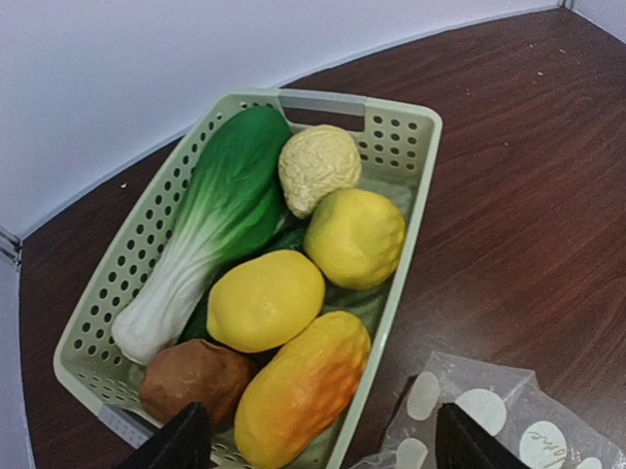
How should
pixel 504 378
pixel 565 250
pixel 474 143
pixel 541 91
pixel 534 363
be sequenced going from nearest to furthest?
pixel 504 378 < pixel 534 363 < pixel 565 250 < pixel 474 143 < pixel 541 91

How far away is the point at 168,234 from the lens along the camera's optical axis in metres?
0.289

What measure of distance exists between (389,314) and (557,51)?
0.548m

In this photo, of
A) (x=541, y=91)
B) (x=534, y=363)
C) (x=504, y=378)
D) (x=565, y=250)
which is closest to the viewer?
(x=504, y=378)

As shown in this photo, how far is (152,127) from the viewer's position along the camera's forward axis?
0.421 m

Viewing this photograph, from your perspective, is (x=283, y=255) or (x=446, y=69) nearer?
(x=283, y=255)

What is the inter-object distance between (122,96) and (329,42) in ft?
0.947

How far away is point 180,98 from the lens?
1.347 feet

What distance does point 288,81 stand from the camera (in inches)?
17.42

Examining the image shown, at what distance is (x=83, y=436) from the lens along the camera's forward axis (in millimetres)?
240

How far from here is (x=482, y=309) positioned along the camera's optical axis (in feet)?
0.810

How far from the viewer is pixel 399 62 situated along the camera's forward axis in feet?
1.407

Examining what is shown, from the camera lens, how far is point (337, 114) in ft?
1.265

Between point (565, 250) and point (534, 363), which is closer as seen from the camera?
point (534, 363)

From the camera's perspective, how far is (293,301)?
0.697 feet

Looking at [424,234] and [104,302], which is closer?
[104,302]

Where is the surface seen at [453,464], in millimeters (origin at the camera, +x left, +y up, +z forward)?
(-39, -64, 76)

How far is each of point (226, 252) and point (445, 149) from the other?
23.8 cm

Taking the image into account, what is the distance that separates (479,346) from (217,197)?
0.760ft

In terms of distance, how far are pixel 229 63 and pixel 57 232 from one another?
322 mm

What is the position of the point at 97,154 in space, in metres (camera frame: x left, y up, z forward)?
(0.296, 0.112, 0.406)

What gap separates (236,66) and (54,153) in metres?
0.273

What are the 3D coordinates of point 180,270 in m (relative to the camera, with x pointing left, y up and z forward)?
(0.098, -0.026, 0.245)
